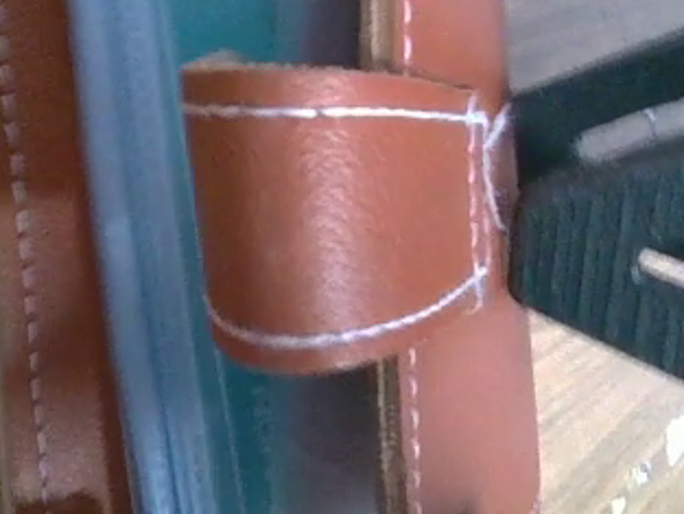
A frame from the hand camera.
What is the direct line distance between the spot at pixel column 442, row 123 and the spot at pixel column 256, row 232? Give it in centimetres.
Roughly 2.1 centimetres in a straight line.
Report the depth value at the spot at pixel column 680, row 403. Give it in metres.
Estimated at 0.205 metres.
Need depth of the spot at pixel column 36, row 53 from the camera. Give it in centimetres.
Roughly 9.0 centimetres.
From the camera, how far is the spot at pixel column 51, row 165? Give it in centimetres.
Roughly 9.1 centimetres from the viewpoint.
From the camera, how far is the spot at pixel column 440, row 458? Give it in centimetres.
About 8.6 centimetres from the camera.
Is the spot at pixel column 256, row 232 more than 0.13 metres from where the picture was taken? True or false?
False
